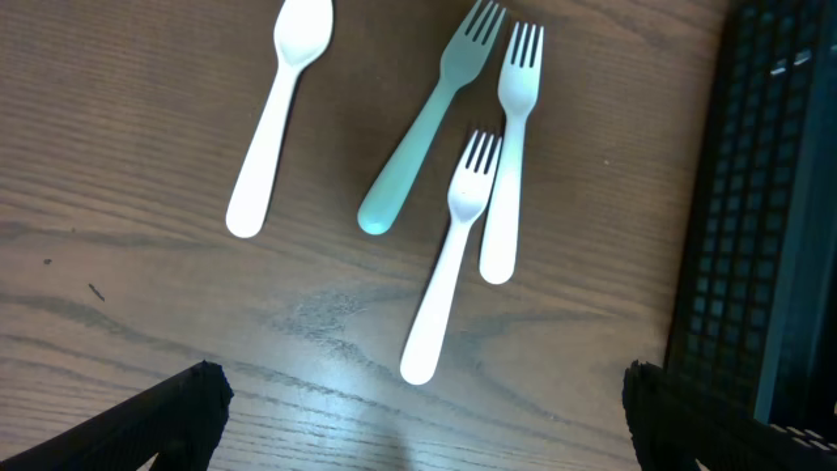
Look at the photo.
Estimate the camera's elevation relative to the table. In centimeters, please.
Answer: 26.8
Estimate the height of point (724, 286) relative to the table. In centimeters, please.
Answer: 4.6
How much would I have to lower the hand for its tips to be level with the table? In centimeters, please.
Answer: 17.3
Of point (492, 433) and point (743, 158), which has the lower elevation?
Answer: point (492, 433)
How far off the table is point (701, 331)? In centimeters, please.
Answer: 3.2
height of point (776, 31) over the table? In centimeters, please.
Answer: 5.1
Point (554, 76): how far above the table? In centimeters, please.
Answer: 0.0
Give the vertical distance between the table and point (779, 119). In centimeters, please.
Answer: 6.5
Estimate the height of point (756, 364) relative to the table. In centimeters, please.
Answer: 7.8
